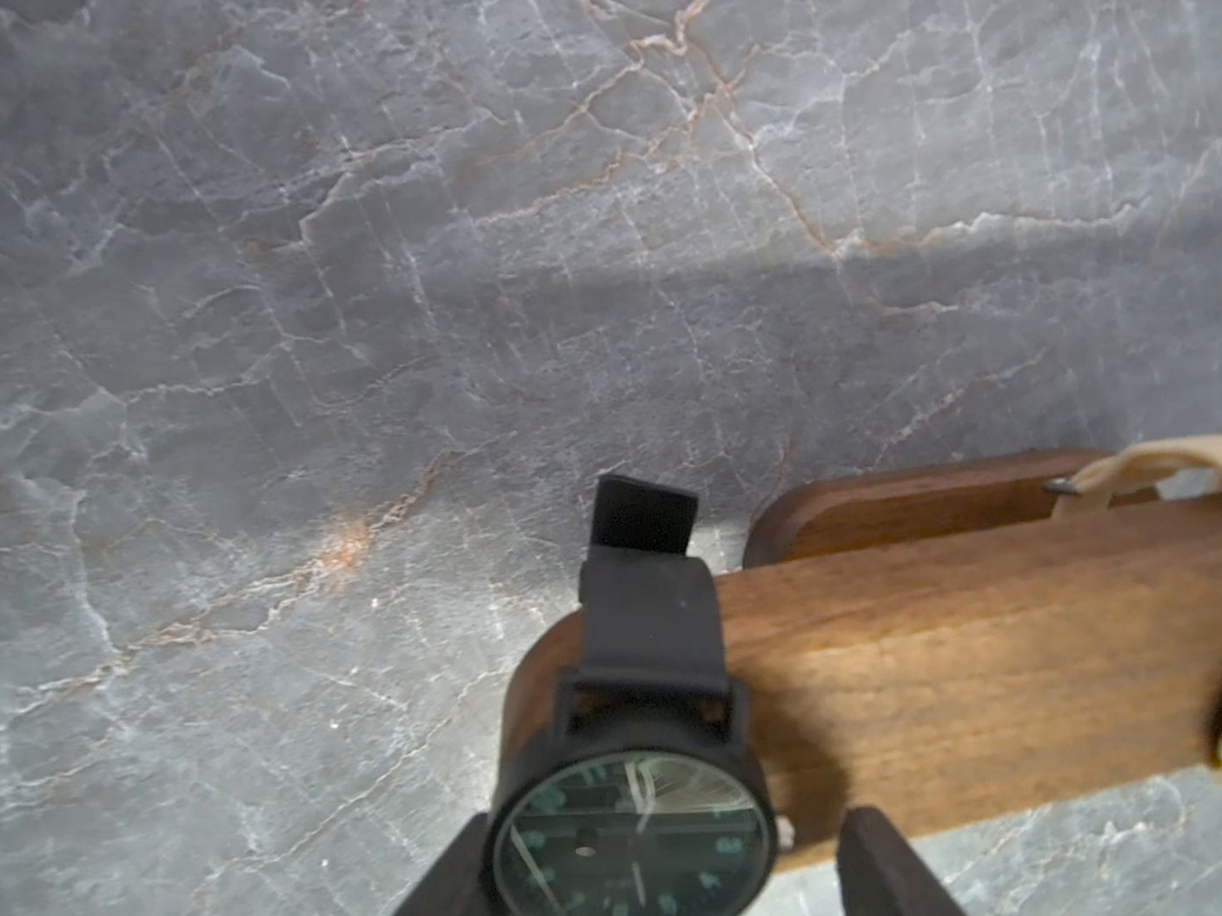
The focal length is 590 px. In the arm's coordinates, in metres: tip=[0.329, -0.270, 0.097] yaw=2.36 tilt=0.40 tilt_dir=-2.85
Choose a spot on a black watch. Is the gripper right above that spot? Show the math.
Black watch: at (634, 849)
Where the gripper would land: (665, 845)
Error right in the image ≈ -0.008 m
Error up in the image ≈ 0.011 m
Image right, in the arm's axes = (cos(yaw), sin(yaw)) = (cos(2.36), sin(2.36)) = (-0.710, 0.704)
Image up, in the arm's axes = (-sin(yaw), cos(yaw)) = (-0.704, -0.710)
Move = error right · image right + error up · image up = -0.008 · (-0.710, 0.704) + 0.011 · (-0.704, -0.710) = (-0.002, -0.013) m
New position = tip + move = (0.329, -0.270) + (-0.002, -0.013) = (0.327, -0.283) m
Distance to move = √((-0.002)² + (-0.013)²) = 0.013 m
Lined up (within 0.02 m)? 0.013 < 0.02, so yes
